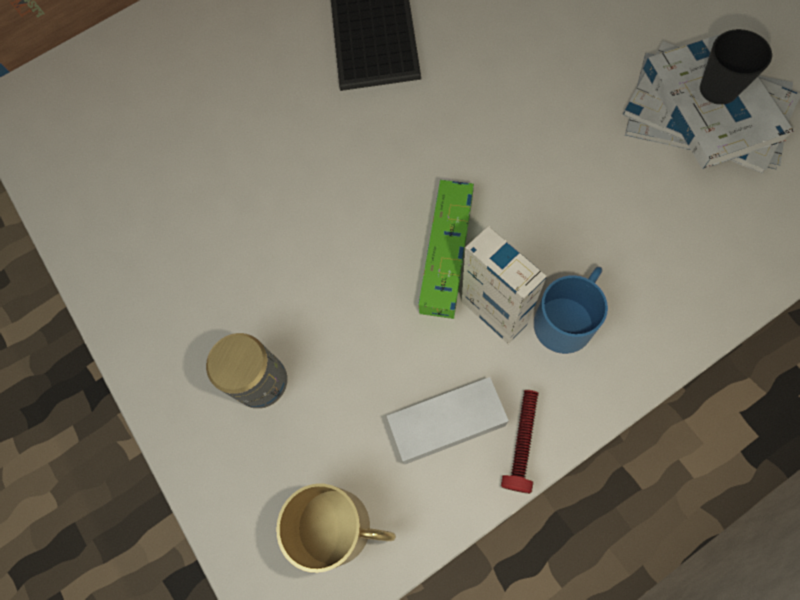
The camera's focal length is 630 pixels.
real distance the bolt @ [522, 446] to the book @ [707, 119] (cm) = 52.8
farther from camera (the point at [548, 500] vs the box @ [500, 284]) = point at [548, 500]
the mug @ [324, 528] depth value (cm) = 77.3
point-to-point distance the point at [548, 500]–the point at [341, 62] (cm) = 103.2
lens-to-book @ [707, 119] distance (cm) = 88.1
depth to the bolt @ [522, 446] (cm) = 76.9
